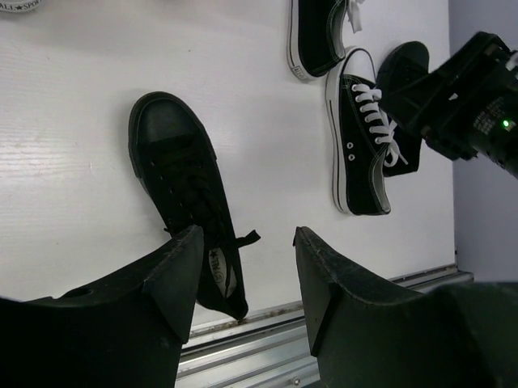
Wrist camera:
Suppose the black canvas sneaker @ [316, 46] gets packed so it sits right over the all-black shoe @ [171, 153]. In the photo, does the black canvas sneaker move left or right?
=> Left.
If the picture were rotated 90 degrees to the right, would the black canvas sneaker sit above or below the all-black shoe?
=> Below.
